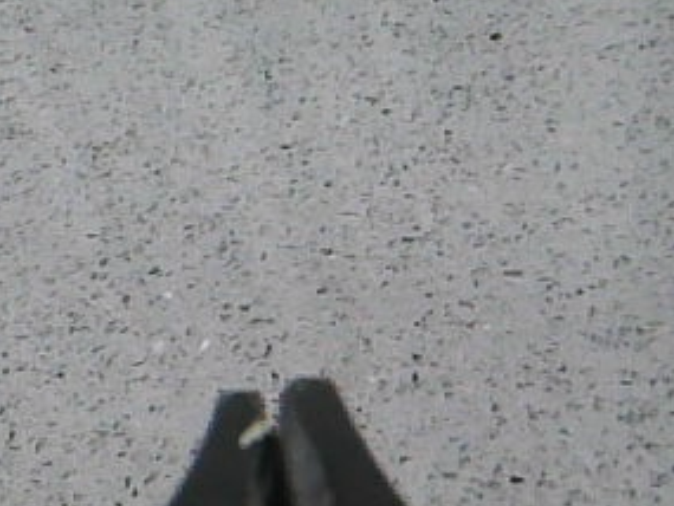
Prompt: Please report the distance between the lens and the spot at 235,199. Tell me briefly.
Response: In this image, the depth of the spot at 235,199 is roughly 31.5 cm.

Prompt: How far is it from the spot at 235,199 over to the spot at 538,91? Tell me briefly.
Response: The spot at 235,199 and the spot at 538,91 are 9.0 cm apart.

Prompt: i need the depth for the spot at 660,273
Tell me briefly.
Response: The distance from the camera to the spot at 660,273 is 28.2 cm.

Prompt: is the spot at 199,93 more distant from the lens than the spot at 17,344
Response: yep

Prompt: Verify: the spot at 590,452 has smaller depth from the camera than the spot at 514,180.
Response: yep

